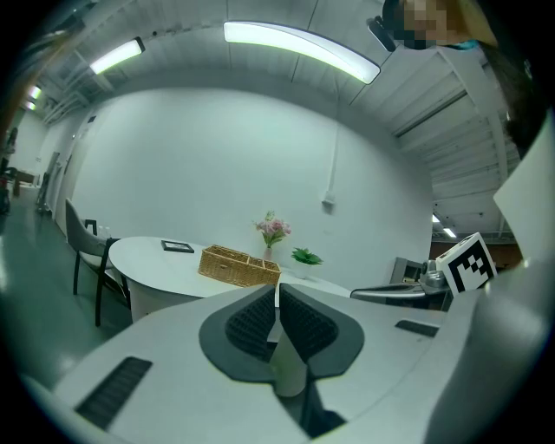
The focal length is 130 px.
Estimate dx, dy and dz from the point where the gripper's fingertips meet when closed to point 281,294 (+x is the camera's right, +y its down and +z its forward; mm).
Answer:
(-5, 8, -10)

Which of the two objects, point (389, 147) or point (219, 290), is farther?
point (389, 147)

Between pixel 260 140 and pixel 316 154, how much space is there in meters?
0.499

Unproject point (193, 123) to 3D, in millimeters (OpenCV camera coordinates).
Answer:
(-766, -886, 908)

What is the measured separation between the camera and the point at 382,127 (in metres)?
1.307

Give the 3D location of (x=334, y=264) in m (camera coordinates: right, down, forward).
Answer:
(0.484, 0.374, 1.046)

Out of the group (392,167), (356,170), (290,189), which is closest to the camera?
(290,189)

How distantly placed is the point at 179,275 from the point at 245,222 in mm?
610

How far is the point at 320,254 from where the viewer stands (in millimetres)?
1028

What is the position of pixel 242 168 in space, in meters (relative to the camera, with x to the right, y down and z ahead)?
(-0.277, -0.405, 0.961)

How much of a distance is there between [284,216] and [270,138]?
2.241 ft

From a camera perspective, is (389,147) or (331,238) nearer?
(331,238)

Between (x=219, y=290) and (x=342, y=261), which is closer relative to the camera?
(x=219, y=290)

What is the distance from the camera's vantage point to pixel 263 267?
0.512 meters

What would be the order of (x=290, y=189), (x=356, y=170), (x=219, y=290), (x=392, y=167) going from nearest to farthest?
(x=219, y=290) → (x=290, y=189) → (x=356, y=170) → (x=392, y=167)

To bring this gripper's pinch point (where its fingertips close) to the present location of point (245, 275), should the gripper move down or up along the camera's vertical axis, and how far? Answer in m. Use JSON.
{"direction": "down", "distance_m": 0.156}

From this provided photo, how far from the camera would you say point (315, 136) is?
1089 mm

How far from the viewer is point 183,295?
287mm

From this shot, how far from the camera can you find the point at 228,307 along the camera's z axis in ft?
0.203

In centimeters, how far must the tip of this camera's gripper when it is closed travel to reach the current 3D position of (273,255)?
87.8

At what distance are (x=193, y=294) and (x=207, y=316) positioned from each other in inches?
14.43

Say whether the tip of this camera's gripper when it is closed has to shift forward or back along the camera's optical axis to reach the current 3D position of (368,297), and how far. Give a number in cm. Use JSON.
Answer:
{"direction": "forward", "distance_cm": 3.1}

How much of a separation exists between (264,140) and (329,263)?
3.887 feet

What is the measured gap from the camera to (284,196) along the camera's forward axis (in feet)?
3.291

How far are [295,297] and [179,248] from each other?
73.8cm

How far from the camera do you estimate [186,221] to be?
869mm

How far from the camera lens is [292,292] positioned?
0.090m
